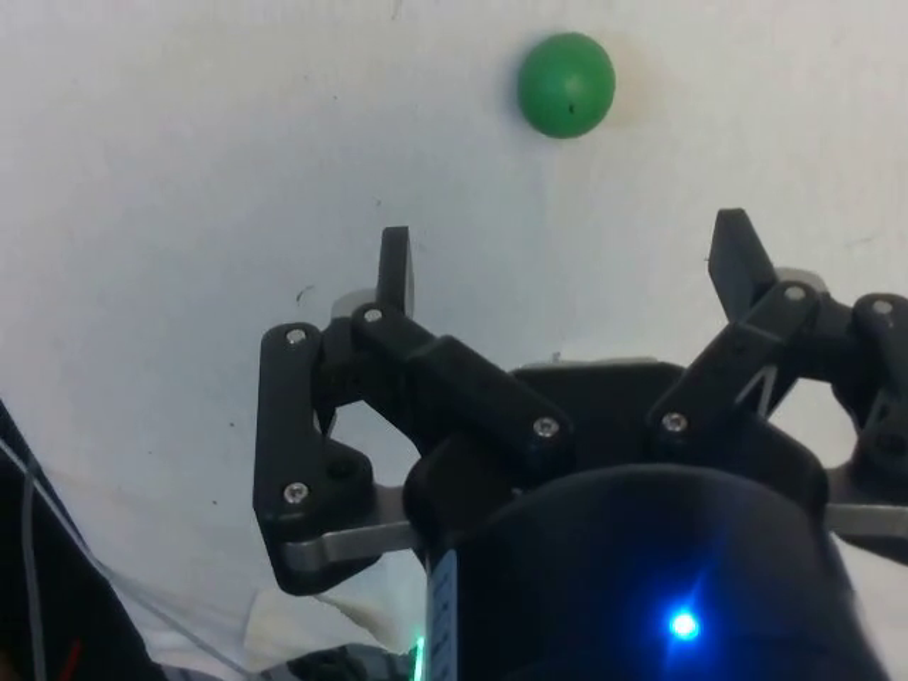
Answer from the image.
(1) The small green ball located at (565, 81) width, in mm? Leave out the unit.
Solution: 41
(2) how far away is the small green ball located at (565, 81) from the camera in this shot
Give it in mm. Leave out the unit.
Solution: 362
